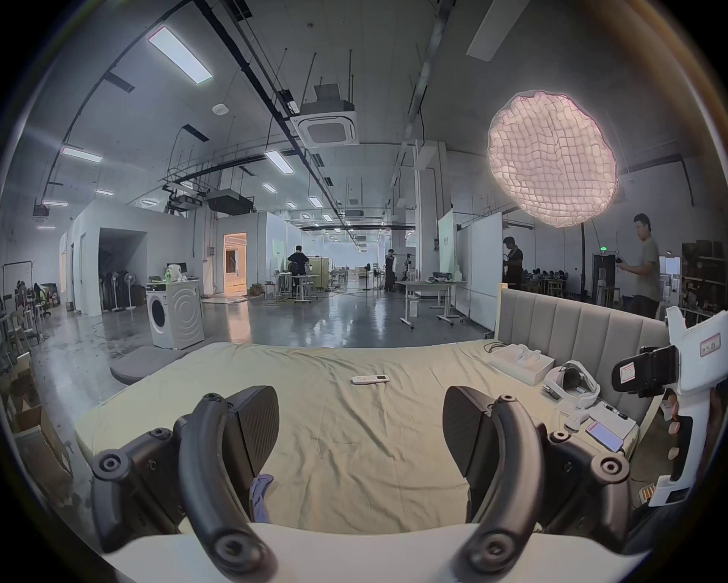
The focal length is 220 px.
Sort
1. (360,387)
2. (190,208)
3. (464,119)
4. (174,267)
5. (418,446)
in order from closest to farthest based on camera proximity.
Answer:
(418,446) → (360,387) → (174,267) → (464,119) → (190,208)

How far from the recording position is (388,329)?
11.235ft

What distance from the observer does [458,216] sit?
6.384m

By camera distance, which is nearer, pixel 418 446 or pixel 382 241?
pixel 418 446

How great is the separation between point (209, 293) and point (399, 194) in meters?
7.692

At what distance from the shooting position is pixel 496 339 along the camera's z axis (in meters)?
1.281

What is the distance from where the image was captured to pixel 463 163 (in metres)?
6.146

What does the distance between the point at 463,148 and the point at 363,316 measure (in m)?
6.347

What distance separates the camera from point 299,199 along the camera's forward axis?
7.374 metres

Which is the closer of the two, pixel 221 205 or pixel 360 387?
pixel 360 387

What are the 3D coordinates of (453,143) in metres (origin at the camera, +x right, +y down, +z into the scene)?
(2.850, -4.775, 5.455)

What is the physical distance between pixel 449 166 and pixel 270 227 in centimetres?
650.4

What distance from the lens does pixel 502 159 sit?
0.992m

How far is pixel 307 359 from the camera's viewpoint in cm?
107.6

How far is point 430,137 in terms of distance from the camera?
5329mm

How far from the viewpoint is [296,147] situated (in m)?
3.864

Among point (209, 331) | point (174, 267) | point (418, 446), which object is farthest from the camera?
point (209, 331)

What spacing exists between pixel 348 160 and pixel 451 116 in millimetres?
3811

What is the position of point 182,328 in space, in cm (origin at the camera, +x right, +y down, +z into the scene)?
(-222.5, 43.5, 200.7)

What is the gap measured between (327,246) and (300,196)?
7.545 feet

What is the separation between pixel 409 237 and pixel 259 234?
527.4 centimetres

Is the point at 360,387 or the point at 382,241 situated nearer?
the point at 360,387

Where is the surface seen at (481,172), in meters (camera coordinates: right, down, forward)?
(4.228, -4.328, 6.241)
